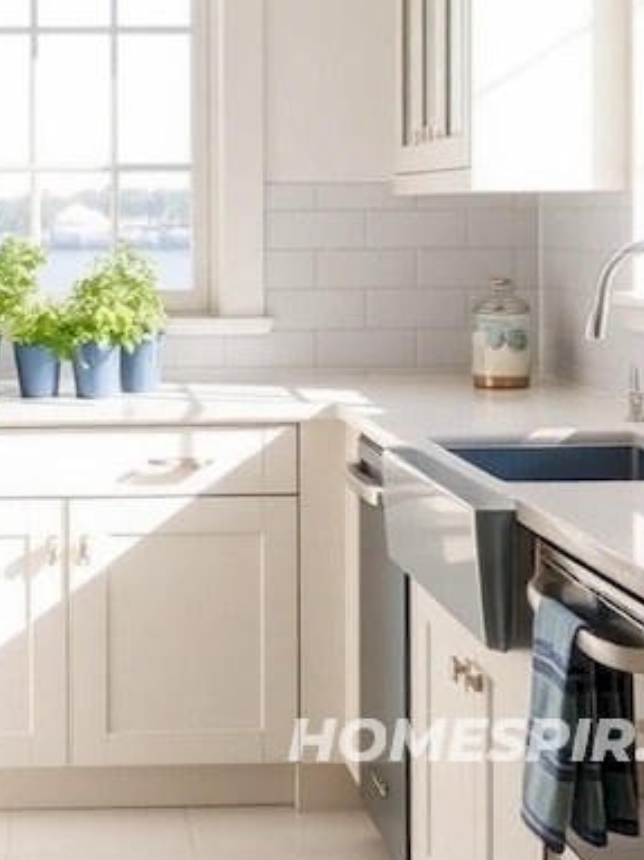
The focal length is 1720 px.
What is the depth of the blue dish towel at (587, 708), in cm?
210.5
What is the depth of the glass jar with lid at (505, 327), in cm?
405.1
